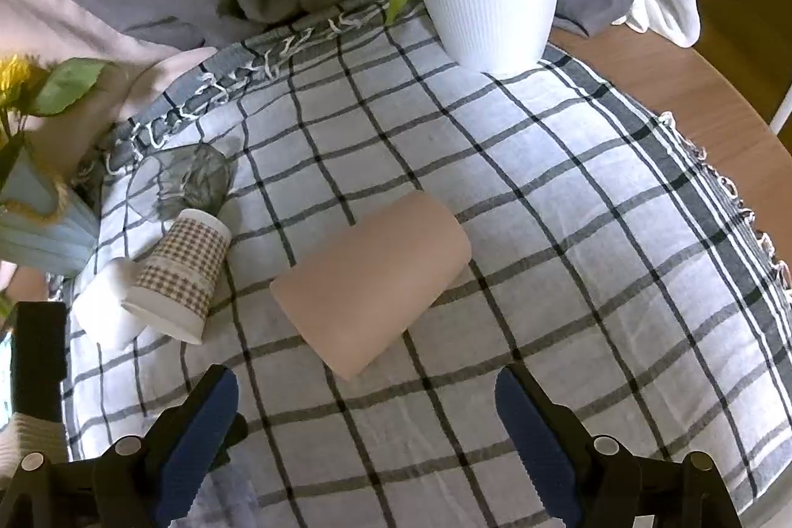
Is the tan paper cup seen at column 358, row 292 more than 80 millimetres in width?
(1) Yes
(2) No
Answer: (2) No
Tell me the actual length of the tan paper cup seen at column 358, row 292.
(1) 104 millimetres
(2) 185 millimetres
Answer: (1) 104 millimetres
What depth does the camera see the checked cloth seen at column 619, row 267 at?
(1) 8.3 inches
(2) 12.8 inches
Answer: (1) 8.3 inches
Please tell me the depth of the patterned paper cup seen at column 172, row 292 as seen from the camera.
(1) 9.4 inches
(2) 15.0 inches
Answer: (1) 9.4 inches
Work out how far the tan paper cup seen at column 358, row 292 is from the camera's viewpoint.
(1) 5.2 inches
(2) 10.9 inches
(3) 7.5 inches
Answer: (3) 7.5 inches
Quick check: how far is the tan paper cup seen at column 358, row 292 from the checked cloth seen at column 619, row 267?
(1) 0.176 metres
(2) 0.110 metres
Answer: (1) 0.176 metres
